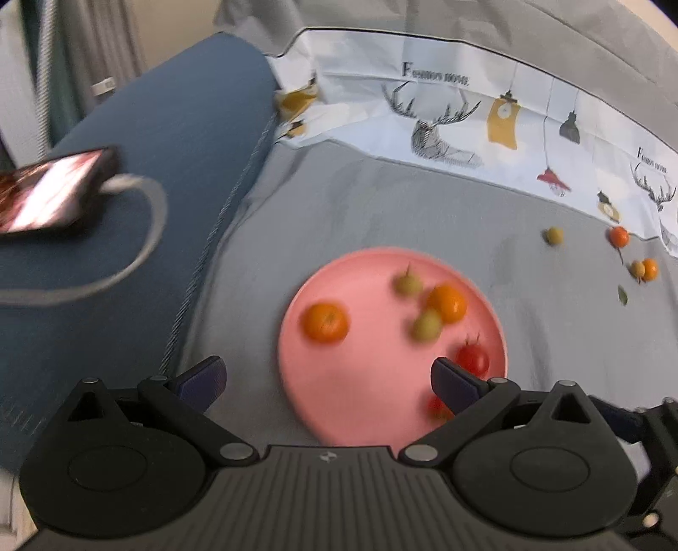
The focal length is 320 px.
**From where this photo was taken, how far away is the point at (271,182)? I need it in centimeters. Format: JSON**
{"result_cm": 39.1}

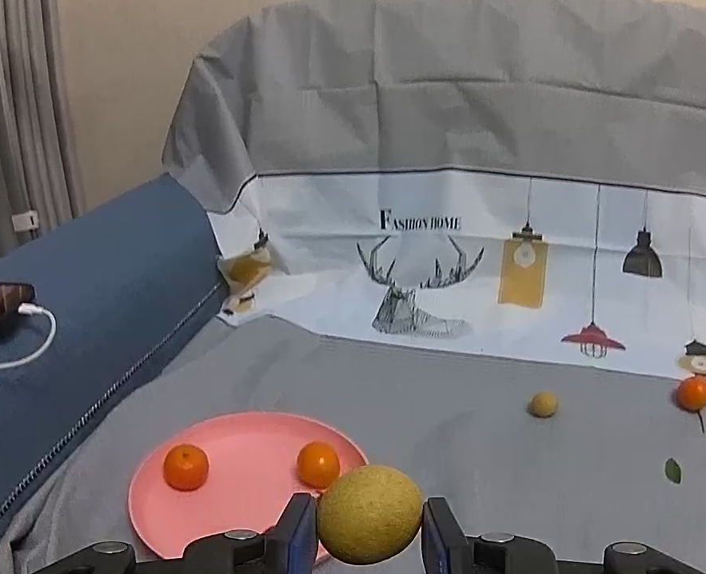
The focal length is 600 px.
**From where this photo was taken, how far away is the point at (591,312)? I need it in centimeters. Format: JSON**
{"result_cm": 74.4}

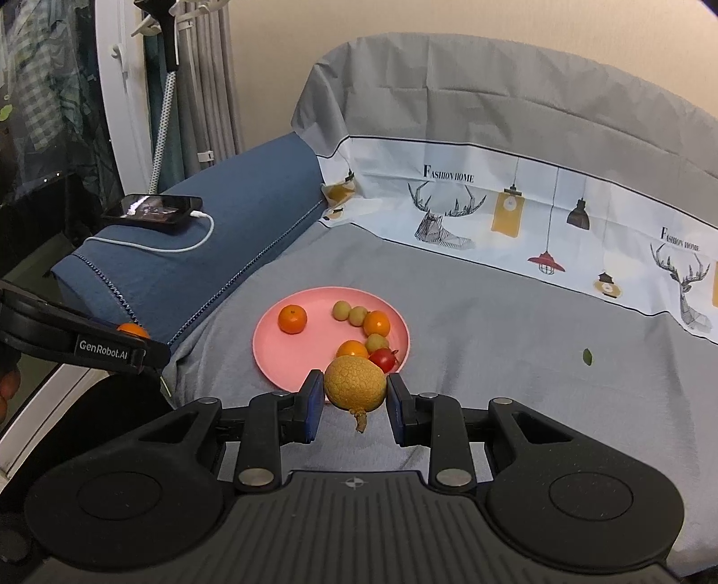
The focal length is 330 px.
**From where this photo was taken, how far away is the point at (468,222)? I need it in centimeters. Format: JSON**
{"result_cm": 68.7}

